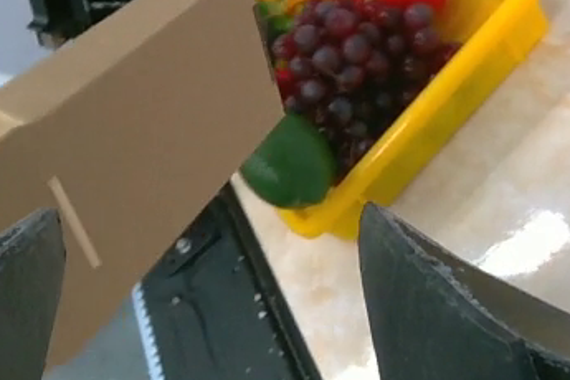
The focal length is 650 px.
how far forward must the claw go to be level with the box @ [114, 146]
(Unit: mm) about 62 mm
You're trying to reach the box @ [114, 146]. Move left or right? left
